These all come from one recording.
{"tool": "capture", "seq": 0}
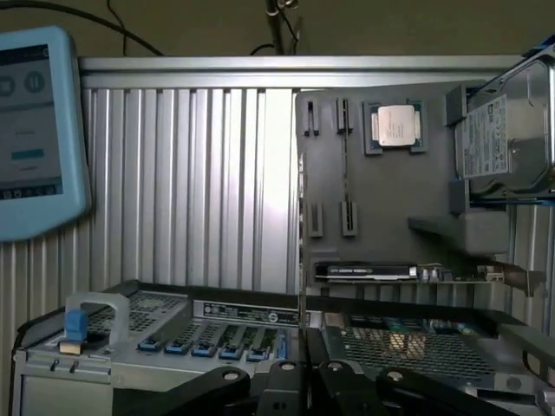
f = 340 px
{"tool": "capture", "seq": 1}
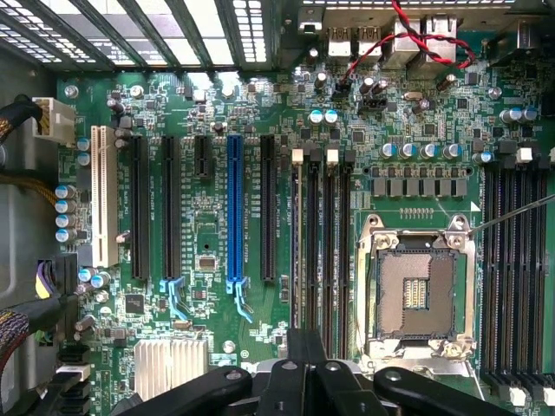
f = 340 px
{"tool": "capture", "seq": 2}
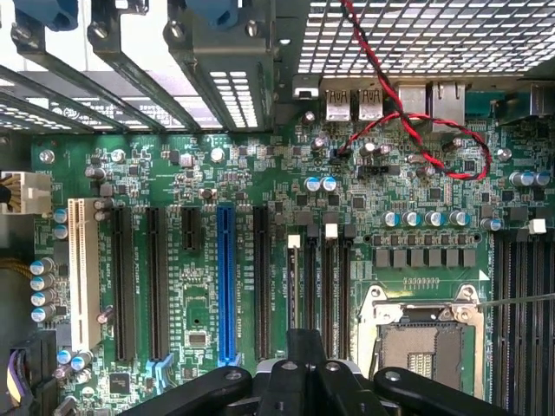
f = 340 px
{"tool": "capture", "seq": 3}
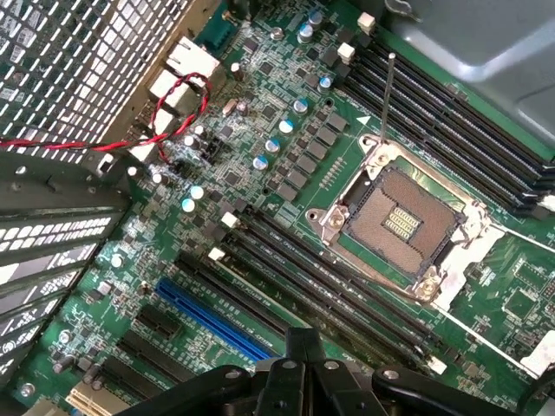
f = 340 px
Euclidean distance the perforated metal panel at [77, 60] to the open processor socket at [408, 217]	18.9 centimeters
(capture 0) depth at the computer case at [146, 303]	34.4 centimeters
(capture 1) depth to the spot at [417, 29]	19.0 centimeters
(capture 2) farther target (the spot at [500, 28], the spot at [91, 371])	the spot at [91, 371]
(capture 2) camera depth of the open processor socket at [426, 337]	20.5 centimeters
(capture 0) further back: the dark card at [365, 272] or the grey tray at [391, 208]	the grey tray
